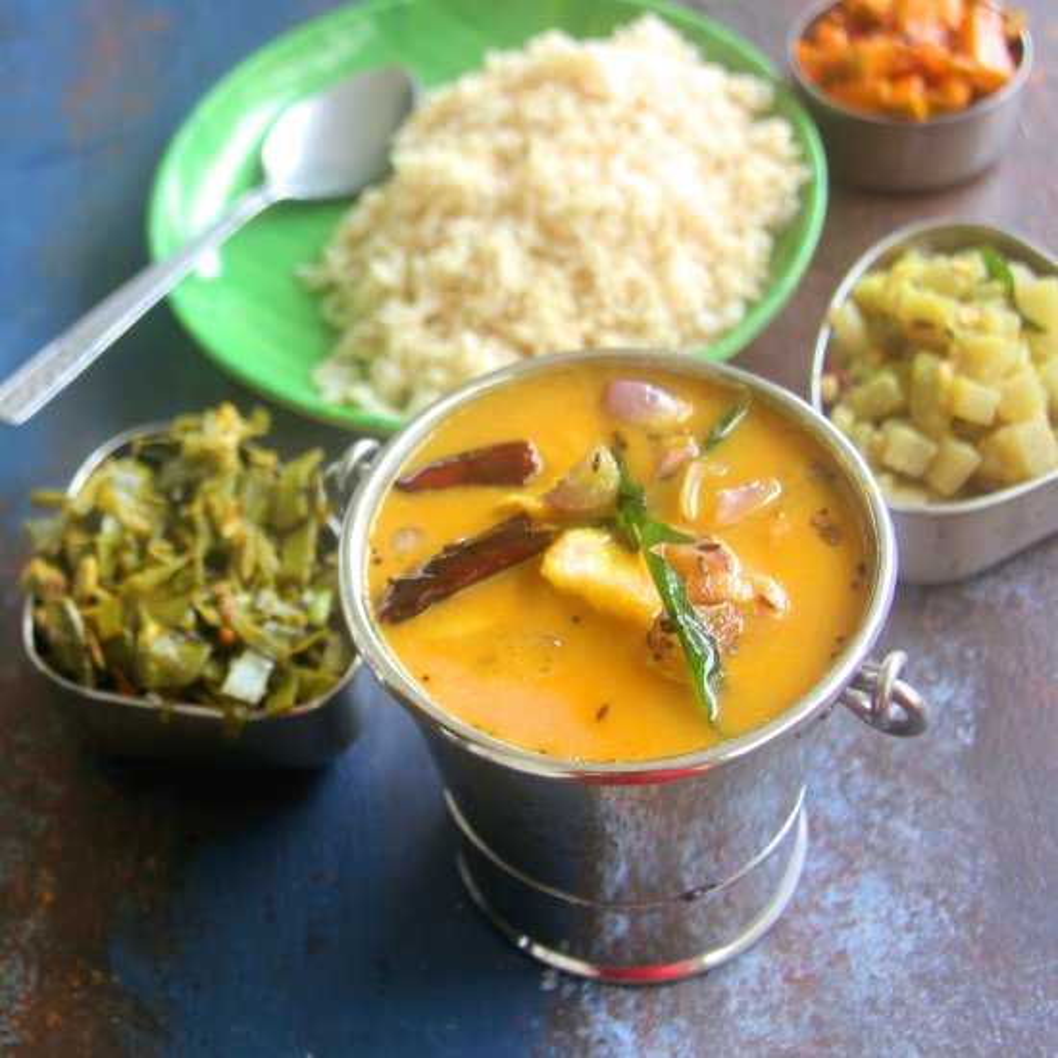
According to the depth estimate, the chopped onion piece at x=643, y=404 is 0.443 metres from the camera.
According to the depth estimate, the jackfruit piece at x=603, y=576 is 0.407 metres from the camera.
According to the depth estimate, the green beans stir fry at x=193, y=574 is 0.478 metres from the camera.
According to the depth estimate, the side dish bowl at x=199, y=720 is 0.465 metres from the camera.
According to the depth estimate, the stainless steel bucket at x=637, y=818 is 0.407 metres from the camera.
